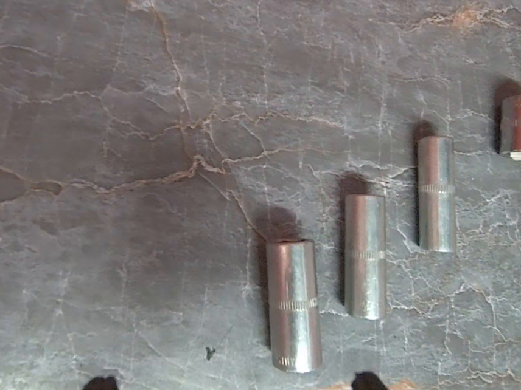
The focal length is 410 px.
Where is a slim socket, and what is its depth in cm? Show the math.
Position in the image: (437, 159)
Endpoints: (435, 136), (438, 251)
Size in the image = sqrt((438 - 435)**2 + (251 - 136)**2) = 115 px
True size ~ 4.8 cm
Depth = focal length * true size / size in the image = 410 * 4.8 / 115 = 17.1 cm
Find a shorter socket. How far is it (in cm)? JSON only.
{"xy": [364, 248], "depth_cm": 17.0}
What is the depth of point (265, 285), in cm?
17.4
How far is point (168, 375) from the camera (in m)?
0.162
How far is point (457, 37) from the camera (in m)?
0.204
